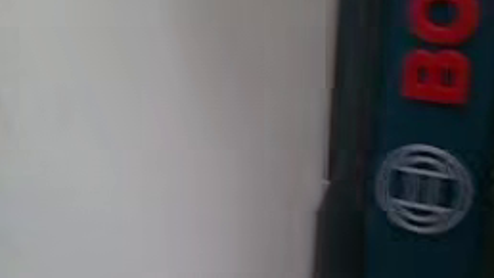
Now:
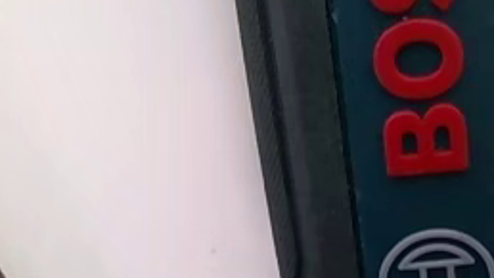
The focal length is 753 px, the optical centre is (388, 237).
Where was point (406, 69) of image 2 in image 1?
moved
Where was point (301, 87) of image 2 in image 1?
moved
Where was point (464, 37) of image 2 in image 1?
moved
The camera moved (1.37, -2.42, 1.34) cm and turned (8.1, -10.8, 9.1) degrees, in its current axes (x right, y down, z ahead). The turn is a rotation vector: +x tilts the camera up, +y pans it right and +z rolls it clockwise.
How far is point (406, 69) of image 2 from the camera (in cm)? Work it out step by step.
Match in image 1: it moved, so can't triangulate
Depth by eye ≈ 6.8 cm
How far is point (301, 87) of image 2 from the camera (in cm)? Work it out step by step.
Match in image 1: it moved, so can't triangulate
Depth by eye ≈ 7.2 cm
